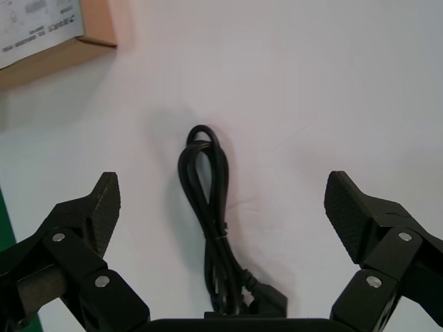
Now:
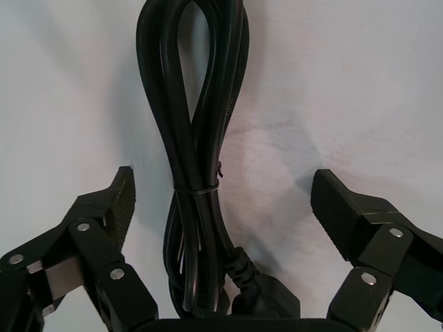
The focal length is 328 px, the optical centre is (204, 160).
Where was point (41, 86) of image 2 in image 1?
[126, 199]
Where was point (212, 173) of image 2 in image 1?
[222, 227]
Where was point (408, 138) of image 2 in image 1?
[312, 195]
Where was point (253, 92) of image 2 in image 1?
[235, 185]
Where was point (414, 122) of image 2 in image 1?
[312, 187]
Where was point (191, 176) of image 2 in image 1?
[212, 231]
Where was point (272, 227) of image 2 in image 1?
[263, 256]
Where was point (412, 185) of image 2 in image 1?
[323, 217]
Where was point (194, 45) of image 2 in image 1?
[203, 168]
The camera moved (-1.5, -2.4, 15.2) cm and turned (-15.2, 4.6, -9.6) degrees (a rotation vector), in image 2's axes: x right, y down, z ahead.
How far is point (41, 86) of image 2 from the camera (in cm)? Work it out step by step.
Same point in image 1: (126, 199)
Lens distortion: small
Corrected for the turn = (126, 199) rotated by (15.2, -4.6, 9.6) degrees = (98, 95)
Disparity in x = 98 - 41 = 57 px
Pixels from centre = 98 - 204 = -106 px
Depth = (focal length * move right - pixels from centre * move ahead) / disparity = (328 * (-1.5) - (-106) * 15.2) / 57 = (-492 - (-1611.2)) / 57 = 1119.2 / 57 = 19.6 cm
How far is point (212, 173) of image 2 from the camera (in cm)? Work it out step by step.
Same point in image 1: (222, 227)
Lens distortion: small
Corrected for the turn = (222, 227) rotated by (15.2, -4.6, 9.6) degrees = (192, 139)
Disparity in y = 139 - 173 = -34 px
Pixels from centre = 139 - 160 = -21 px
Depth = (focal length * move down - pixels from centre * move ahead) / disparity = (328 * (-2.4) - (-21) * 15.2) / (-34) = (-787.2 - (-319.2)) / (-34) = -468 / (-34) = 13.8 cm
